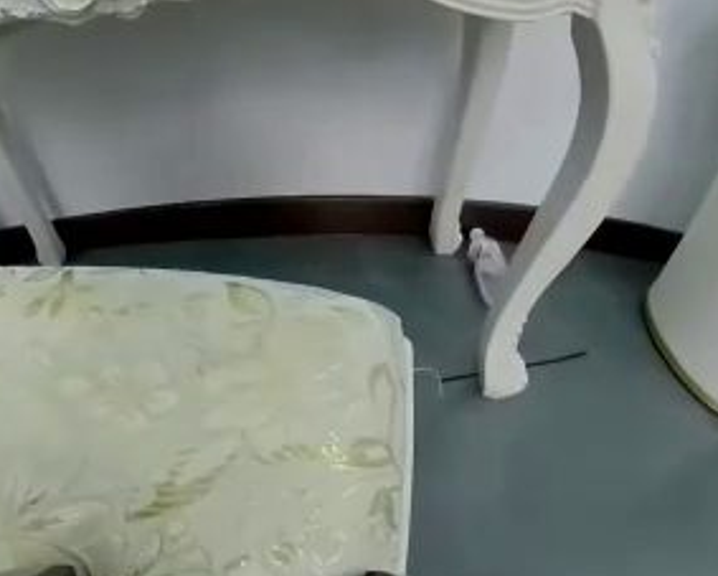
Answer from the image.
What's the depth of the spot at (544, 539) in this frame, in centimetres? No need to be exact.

50 cm

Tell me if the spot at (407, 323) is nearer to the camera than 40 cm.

No

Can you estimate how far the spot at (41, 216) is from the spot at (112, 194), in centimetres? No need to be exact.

17 cm

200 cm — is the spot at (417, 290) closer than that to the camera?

Yes

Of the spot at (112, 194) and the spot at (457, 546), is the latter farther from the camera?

No

